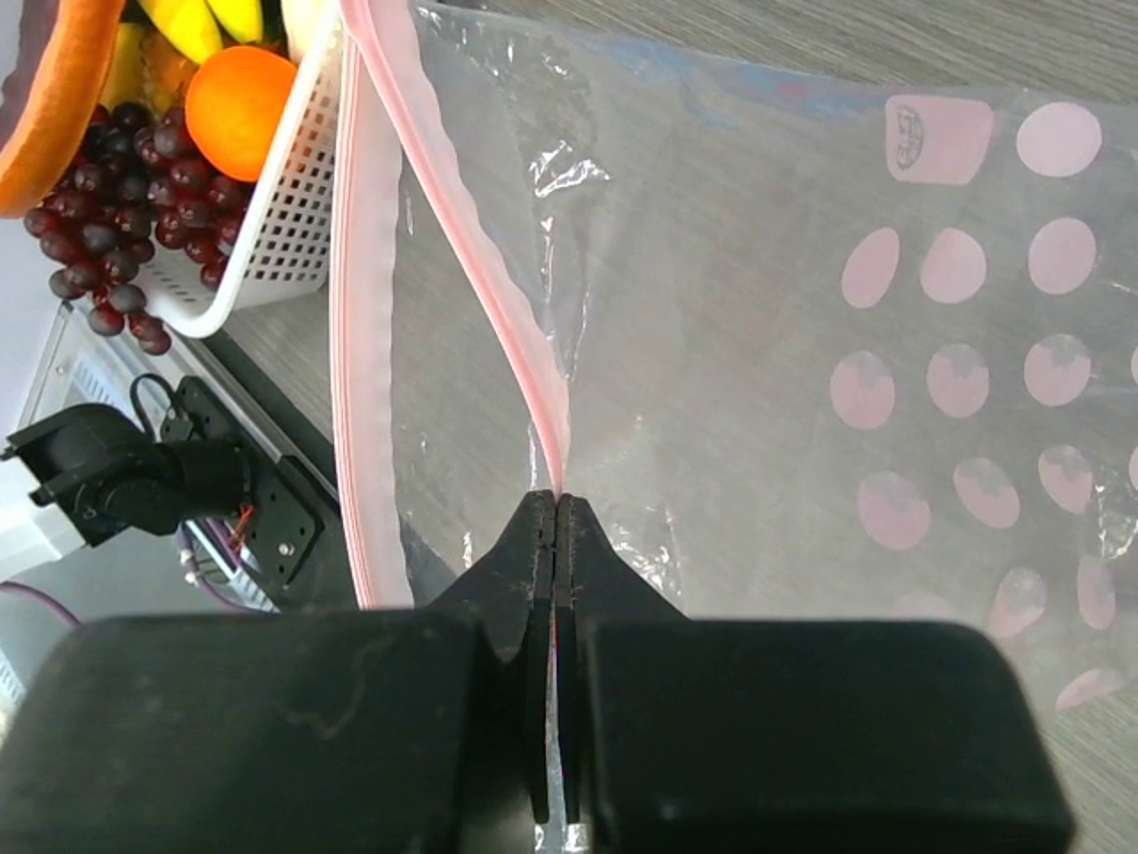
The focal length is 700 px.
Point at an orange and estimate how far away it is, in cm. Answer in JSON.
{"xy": [239, 93], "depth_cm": 39.0}
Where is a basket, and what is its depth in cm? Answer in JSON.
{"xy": [278, 262], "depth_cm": 45.2}
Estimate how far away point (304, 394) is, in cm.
53.4
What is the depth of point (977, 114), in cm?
31.8
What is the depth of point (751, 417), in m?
0.365
